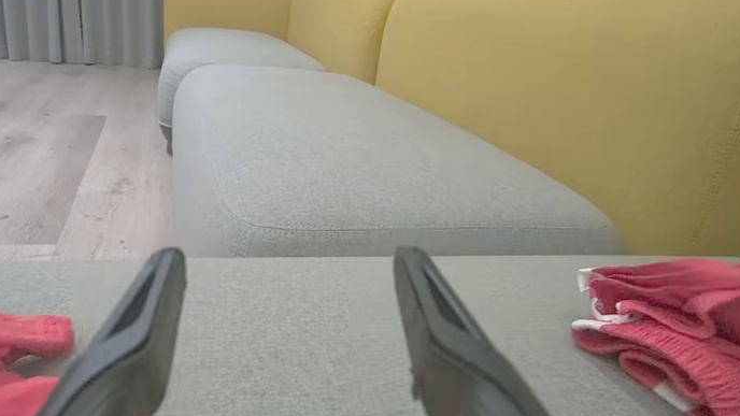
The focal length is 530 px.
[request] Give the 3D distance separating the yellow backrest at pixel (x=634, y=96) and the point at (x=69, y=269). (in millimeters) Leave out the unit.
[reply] 765
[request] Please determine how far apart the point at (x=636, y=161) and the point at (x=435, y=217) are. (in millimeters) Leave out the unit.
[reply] 335
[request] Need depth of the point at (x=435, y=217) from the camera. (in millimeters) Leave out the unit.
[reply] 639
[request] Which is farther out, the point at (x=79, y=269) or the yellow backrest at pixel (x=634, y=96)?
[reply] yellow backrest at pixel (x=634, y=96)
